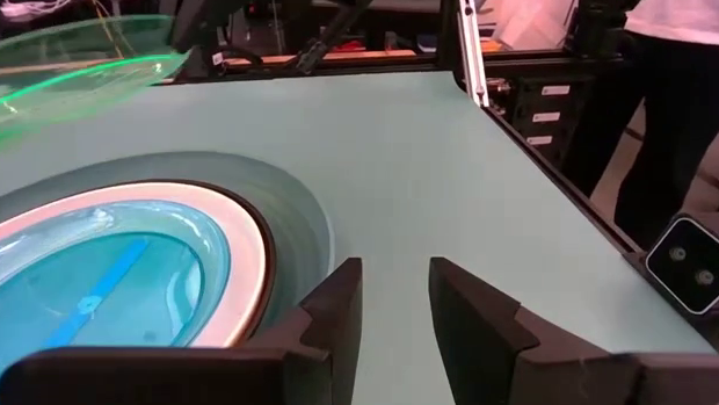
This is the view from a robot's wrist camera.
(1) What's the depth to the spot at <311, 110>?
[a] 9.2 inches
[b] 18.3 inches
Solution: b
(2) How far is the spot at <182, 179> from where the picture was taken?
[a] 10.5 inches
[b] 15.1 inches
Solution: a
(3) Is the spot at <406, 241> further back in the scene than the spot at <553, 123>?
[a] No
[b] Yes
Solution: a
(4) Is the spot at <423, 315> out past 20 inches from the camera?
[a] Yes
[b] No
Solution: b
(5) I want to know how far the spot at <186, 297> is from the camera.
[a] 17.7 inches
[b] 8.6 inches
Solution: b
